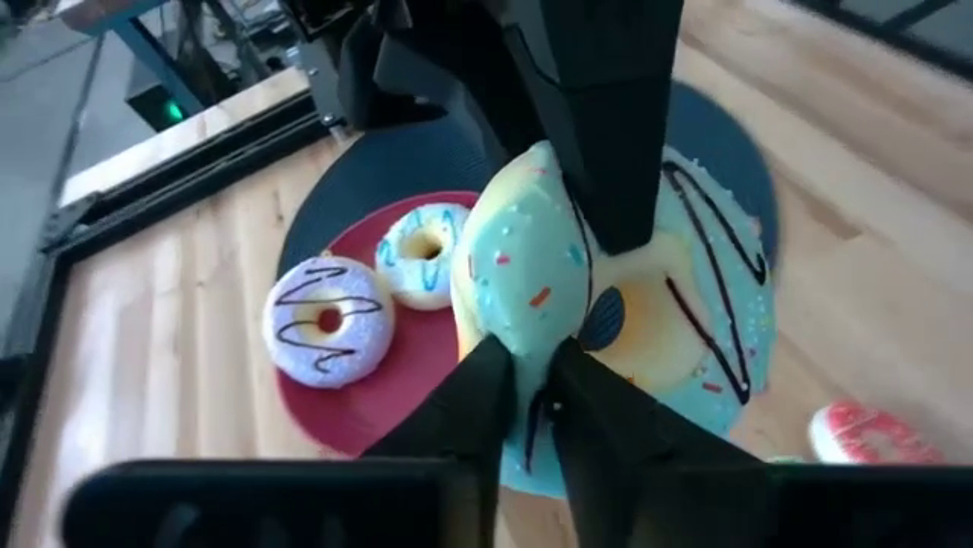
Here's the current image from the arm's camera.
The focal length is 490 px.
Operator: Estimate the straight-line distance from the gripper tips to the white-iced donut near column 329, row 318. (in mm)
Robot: 230 mm, roughly.
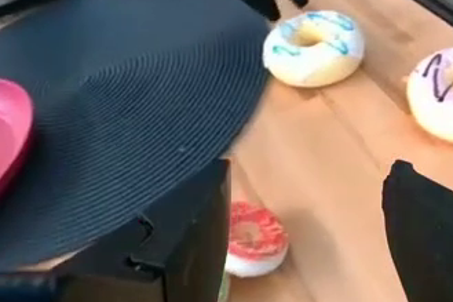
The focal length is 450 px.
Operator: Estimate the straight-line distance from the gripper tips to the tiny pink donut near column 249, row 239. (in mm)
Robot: 155 mm, roughly.
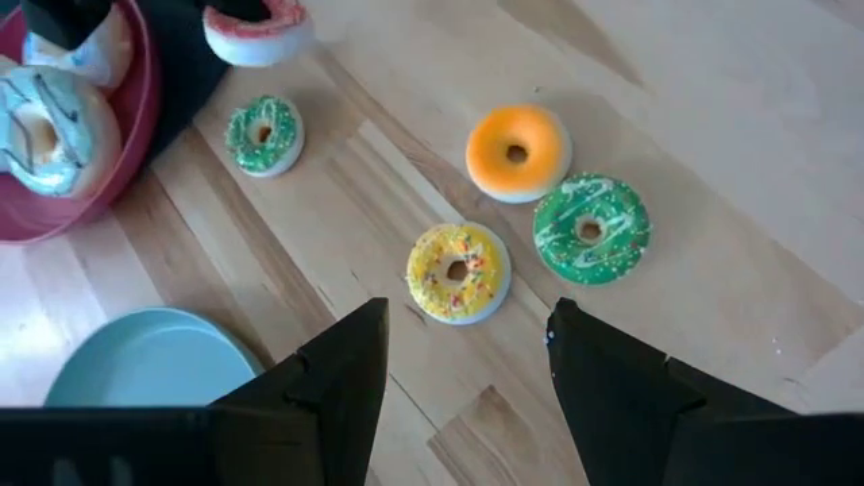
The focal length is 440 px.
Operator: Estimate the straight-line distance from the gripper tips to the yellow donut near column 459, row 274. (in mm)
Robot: 103 mm, roughly.
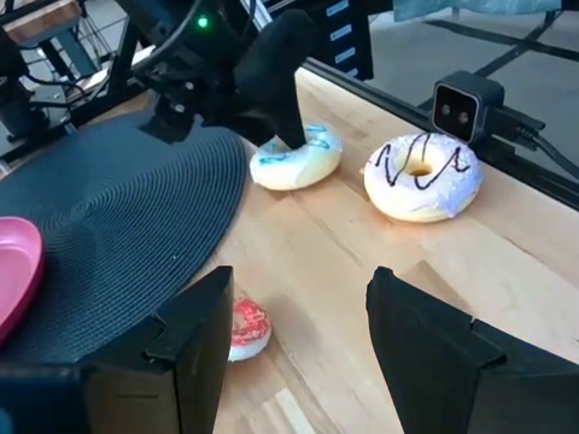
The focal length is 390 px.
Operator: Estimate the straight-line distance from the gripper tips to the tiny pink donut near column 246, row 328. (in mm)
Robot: 152 mm, roughly.
